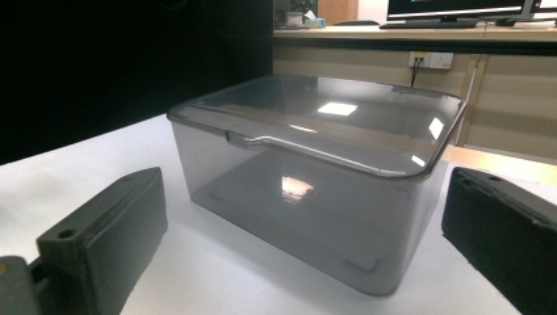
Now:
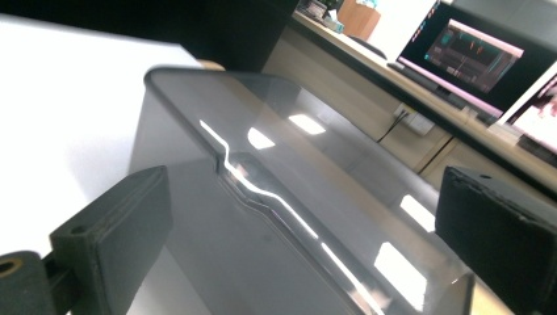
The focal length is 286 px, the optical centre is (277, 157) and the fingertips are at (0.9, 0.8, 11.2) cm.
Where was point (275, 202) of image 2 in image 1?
[268, 139]
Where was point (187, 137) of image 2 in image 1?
[207, 134]
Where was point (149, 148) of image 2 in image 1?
[197, 170]
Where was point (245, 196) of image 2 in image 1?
[246, 142]
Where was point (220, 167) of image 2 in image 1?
[229, 138]
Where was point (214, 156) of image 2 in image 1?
[225, 134]
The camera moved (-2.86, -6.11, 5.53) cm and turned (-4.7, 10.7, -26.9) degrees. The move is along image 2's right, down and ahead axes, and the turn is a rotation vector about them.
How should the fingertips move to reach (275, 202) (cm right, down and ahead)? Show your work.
Match in image 1: (268, 139)
Lens distortion: small
Corrected for the turn = (268, 139) rotated by (4.7, -10.7, 26.9) degrees = (230, 101)
Shift in y = 101 - 202 = -101 px
Pixels from centre = 101 - 157 = -56 px
Depth = (focal length * move down - pixels from centre * move ahead) / shift = (286 * (-6.11) - (-56) * 5.53) / (-101) = (-1747.46 - (-309.68)) / (-101) = -1437.78 / (-101) = 14.2 cm
Right of the camera = (x - centre x) * depth / focal length = (275 - 277) * 14.2 / 286 = -0.1 cm
Down from the camera = (y - centre y) * depth / focal length = (202 - 157) * 14.2 / 286 = 2.2 cm
From the fingertips = (right, down, depth) - fingertips = (-0.1, 2.2, 14.2) - (0.9, 0.8, 11.2) = (-1.0, 1.4, 3.0) cm
Between the fingers? no
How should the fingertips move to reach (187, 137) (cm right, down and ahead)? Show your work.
Match in image 1: (207, 134)
Lens distortion: small
Corrected for the turn = (207, 134) rotated by (4.7, -10.7, 26.9) degrees = (173, 64)
Shift in y = 64 - 137 = -73 px
Pixels from centre = 64 - 157 = -93 px
Depth = (focal length * move down - pixels from centre * move ahead) / shift = (286 * (-6.11) - (-93) * 5.53) / (-73) = (-1747.46 - (-514.29)) / (-73) = -1233.17 / (-73) = 16.9 cm
Right of the camera = (x - centre x) * depth / focal length = (187 - 277) * 16.9 / 286 = -5.3 cm
Down from the camera = (y - centre y) * depth / focal length = (137 - 157) * 16.9 / 286 = -1.2 cm
From the fingertips = (right, down, depth) - fingertips = (-5.3, -1.2, 16.9) - (0.9, 0.8, 11.2) = (-6.2, -2.0, 5.7) cm
Between the fingers? no
